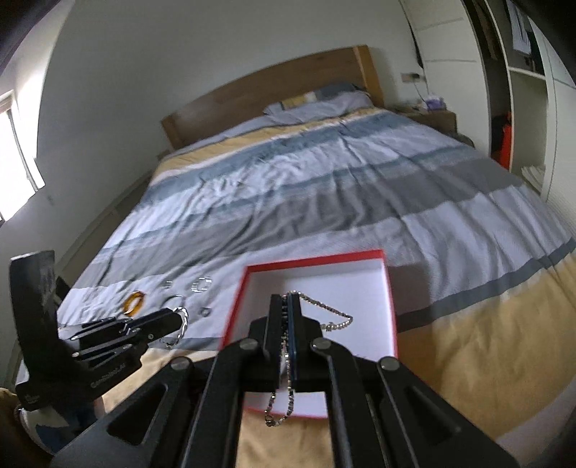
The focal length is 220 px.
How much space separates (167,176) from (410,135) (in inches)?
55.84

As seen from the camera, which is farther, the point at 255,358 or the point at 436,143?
the point at 436,143

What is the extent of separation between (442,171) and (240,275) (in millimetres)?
510

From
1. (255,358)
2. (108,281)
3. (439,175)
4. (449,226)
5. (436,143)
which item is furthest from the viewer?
(108,281)

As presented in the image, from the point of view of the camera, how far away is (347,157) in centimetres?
63.4

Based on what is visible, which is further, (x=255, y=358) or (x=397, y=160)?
(x=397, y=160)

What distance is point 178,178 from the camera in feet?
4.060

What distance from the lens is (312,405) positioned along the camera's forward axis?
0.196 metres

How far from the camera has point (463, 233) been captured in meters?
0.268

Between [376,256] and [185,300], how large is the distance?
349mm

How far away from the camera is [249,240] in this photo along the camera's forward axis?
18.33 inches

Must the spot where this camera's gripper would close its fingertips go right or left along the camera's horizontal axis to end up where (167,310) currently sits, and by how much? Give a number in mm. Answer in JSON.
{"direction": "left", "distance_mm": 112}

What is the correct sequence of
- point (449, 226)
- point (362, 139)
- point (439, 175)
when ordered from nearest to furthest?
1. point (449, 226)
2. point (439, 175)
3. point (362, 139)

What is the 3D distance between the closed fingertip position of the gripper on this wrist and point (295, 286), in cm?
20.2

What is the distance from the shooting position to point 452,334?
0.181 metres

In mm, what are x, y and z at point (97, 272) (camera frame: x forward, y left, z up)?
(668, 783, -124)

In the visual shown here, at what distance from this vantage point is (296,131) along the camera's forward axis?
1165mm

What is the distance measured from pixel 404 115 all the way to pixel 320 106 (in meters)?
0.621

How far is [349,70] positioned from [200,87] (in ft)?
3.958

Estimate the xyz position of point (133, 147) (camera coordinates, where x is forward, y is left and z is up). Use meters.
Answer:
(1.723, 1.554, 0.972)

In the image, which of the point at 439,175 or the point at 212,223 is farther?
the point at 212,223

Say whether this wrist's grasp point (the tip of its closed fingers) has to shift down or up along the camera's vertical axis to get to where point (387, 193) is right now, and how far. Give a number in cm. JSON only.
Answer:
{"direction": "up", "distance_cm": 14.0}

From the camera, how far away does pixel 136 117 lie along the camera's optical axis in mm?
1556

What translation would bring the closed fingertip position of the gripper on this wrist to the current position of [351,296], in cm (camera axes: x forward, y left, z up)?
(15.3, -8.9, -3.6)

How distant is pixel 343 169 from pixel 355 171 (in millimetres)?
40

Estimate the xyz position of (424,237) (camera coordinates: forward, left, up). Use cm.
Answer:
(30.2, -22.2, 0.8)

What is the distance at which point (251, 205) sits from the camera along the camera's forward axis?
0.595m
